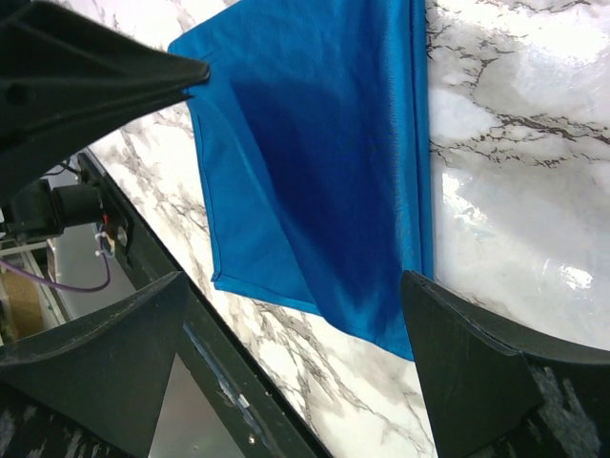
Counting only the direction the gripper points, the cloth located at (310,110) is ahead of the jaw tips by 145 mm.
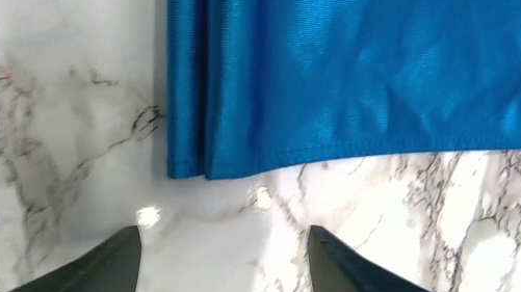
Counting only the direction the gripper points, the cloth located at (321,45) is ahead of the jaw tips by 53 mm.
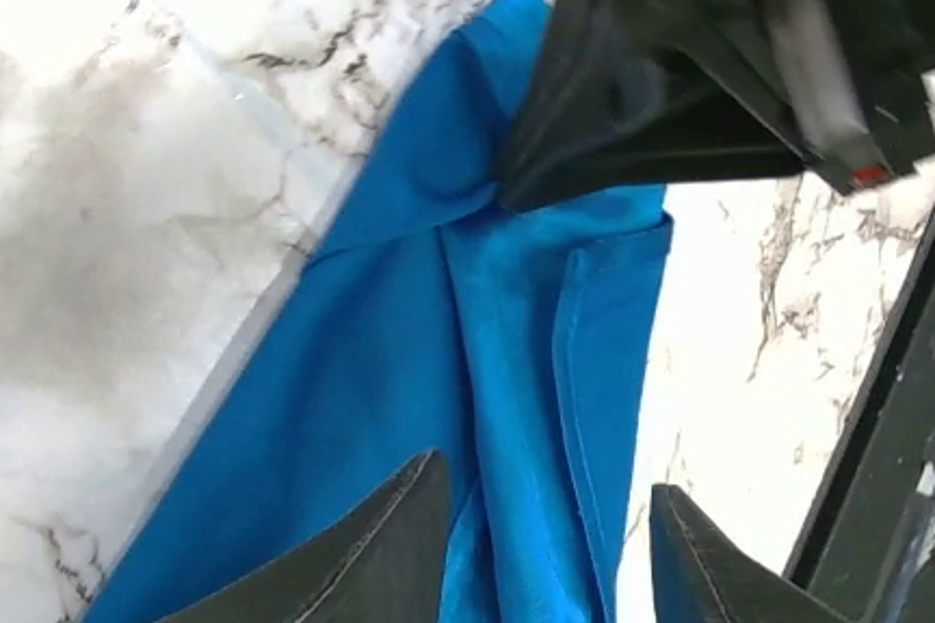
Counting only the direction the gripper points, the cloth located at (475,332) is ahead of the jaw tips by 70 mm.
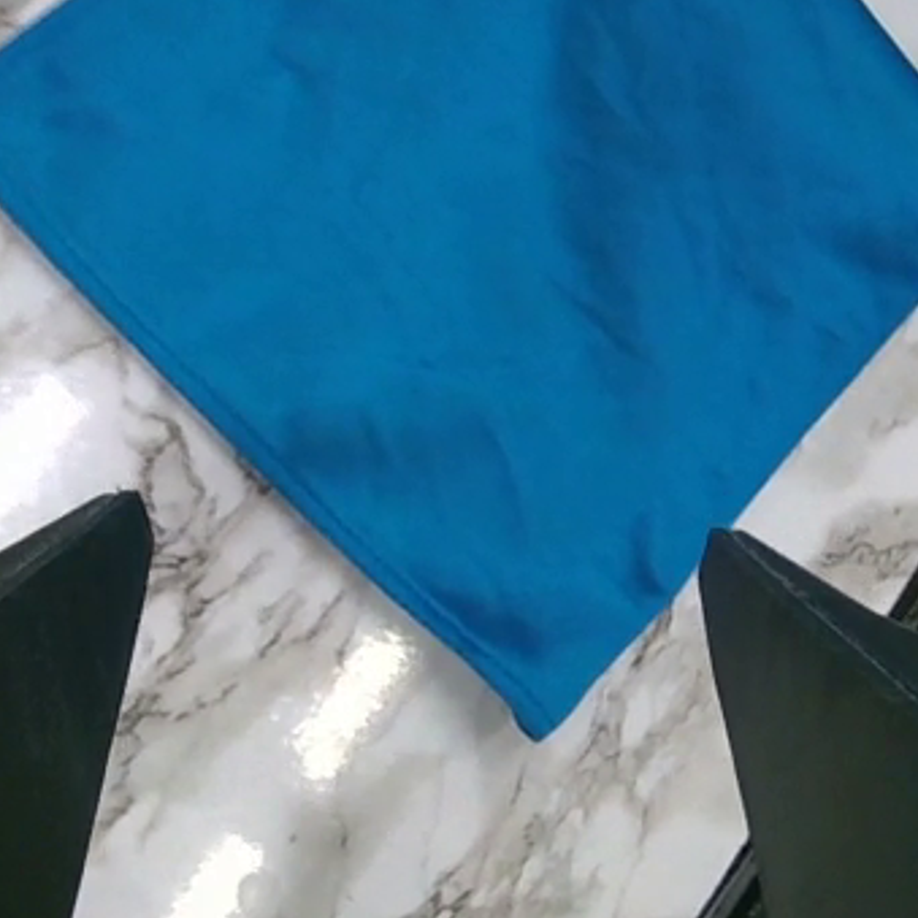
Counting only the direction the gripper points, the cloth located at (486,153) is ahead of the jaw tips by 185 mm.
